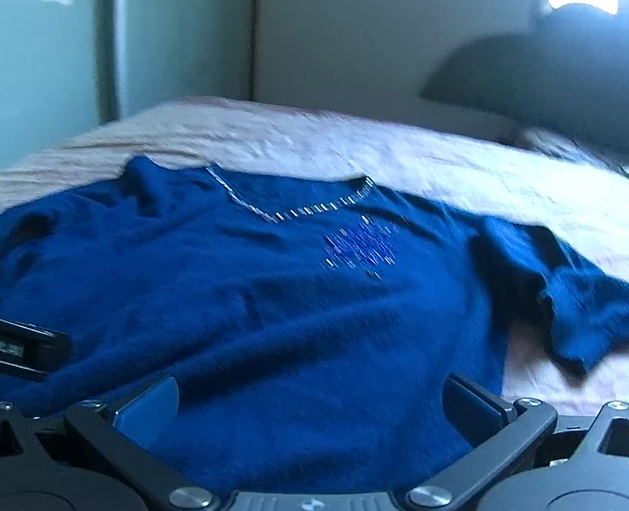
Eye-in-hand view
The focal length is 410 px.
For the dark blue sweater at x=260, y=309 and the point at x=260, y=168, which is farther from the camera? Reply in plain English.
The point at x=260, y=168 is farther.

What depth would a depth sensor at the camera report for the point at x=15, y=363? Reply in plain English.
About 0.136 metres.

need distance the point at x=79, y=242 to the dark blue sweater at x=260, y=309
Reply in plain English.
Just about 0.183 metres.

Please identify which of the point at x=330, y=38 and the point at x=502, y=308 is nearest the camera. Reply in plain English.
The point at x=502, y=308 is in front.

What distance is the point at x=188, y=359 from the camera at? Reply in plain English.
It's roughly 0.212 metres from the lens.

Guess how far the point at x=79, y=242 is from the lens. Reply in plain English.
Its depth is about 0.313 metres.

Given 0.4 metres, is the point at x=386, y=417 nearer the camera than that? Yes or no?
Yes.

